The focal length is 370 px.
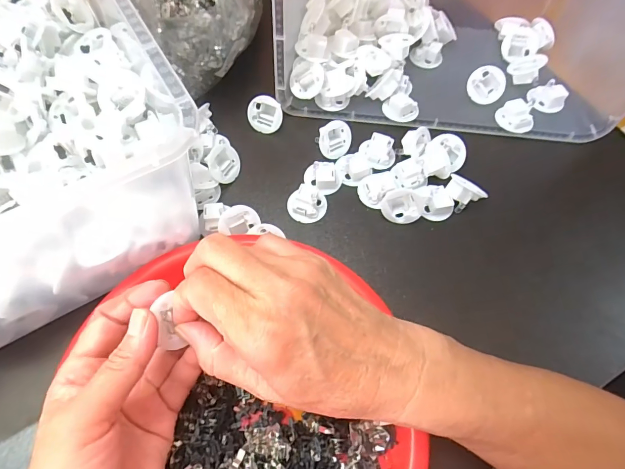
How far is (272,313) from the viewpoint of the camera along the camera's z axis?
0.537ft

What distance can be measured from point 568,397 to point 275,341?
0.565 ft

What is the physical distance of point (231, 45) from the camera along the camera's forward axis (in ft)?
1.101

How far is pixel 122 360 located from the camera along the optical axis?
17.9cm

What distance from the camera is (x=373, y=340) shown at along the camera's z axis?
186 millimetres

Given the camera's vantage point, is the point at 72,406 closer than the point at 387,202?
Yes

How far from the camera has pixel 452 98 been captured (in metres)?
0.367

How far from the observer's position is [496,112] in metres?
0.356

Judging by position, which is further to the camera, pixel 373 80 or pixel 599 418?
pixel 373 80

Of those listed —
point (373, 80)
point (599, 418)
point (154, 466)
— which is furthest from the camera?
point (373, 80)

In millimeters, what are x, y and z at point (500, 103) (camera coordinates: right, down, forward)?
(173, -121, 352)

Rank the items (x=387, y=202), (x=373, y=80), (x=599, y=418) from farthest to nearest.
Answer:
(x=373, y=80), (x=387, y=202), (x=599, y=418)

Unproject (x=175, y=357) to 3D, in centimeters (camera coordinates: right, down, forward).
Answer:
(-8.2, 7.3, 21.7)

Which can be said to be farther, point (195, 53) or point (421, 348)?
point (195, 53)

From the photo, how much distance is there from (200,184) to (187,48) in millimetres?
129

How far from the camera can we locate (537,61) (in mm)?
368

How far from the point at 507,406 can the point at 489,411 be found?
1.2 centimetres

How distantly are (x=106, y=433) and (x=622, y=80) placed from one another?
43.9 centimetres

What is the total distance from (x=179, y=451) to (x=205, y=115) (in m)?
0.265

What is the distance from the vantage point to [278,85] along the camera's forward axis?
0.334 m

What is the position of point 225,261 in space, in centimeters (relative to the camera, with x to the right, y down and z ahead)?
(-4.2, 1.3, 17.8)

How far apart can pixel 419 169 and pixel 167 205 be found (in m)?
0.207

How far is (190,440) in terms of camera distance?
0.754ft
